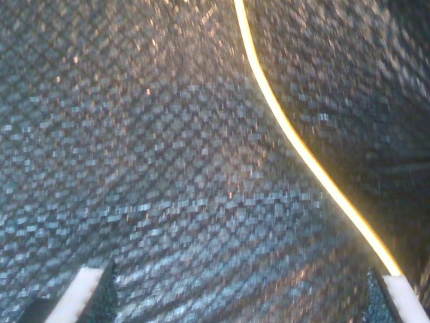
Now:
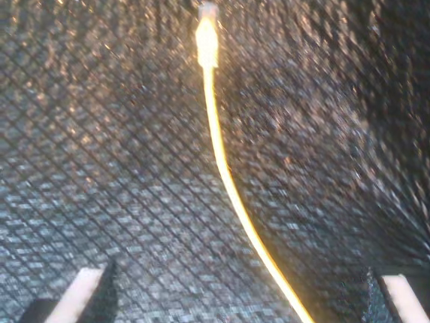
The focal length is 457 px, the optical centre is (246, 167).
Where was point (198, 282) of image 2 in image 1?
[240, 172]
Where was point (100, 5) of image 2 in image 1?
out of view
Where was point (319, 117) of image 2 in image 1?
[342, 11]
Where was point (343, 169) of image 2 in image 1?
[368, 59]
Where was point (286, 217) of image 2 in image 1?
[316, 109]
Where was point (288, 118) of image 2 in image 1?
[312, 14]
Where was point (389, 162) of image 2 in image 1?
[412, 50]
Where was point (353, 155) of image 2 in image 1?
[377, 46]
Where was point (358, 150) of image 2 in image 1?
[382, 41]
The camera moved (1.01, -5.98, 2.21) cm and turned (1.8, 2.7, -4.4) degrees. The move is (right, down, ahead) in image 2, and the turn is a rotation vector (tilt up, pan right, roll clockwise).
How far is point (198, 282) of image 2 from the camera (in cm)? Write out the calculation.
Match in image 1: (240, 172)
Lens distortion: small
With the camera's turn undone = (240, 172) rotated by (-1.8, -2.7, 4.4) degrees = (218, 185)
Disparity in y = 185 - 282 = -97 px
Pixels from centre = 185 - 167 = 18 px
Depth = (focal length · move down - pixels from centre · move ahead) / disparity = (457 · (-5.98) - 18 · 2.21) / (-97) = (-2732.86 - 39.78) / (-97) = -2772.64 / (-97) = 28.6 cm
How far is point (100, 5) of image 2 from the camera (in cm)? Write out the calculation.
Match in image 1: out of view, so can't triangulate
Depth by eye ≈ 27.9 cm
